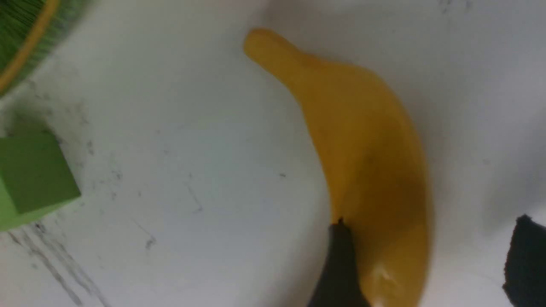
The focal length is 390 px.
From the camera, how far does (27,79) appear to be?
0.194m

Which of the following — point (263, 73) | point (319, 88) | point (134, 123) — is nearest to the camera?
point (319, 88)

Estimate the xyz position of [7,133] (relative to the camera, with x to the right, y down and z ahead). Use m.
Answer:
(-0.142, -0.014, 0.201)

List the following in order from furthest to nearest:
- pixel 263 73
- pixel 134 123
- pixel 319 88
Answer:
pixel 134 123
pixel 263 73
pixel 319 88

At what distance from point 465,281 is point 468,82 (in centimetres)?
7.2

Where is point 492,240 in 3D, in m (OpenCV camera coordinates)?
(0.075, 0.028, 0.138)

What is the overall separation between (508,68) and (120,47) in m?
0.157

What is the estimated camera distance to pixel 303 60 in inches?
5.33

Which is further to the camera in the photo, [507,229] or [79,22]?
[79,22]

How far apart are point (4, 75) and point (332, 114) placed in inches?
4.97

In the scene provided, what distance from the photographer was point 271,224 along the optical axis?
163 millimetres

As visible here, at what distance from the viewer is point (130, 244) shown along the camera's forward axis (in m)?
0.186

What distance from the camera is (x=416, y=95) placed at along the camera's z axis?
0.460ft

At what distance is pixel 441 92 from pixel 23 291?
232 mm

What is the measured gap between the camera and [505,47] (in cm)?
13.1

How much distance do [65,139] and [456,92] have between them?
176mm

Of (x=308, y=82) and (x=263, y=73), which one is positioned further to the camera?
(x=263, y=73)

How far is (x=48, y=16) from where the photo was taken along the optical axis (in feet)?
0.459

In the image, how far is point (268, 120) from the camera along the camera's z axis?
158 millimetres

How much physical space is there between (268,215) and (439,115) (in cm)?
7.7

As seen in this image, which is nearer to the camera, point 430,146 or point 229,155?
point 430,146

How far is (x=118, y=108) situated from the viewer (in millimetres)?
179

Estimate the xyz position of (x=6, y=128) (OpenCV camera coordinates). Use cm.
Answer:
(-14.2, -1.7, 20.1)
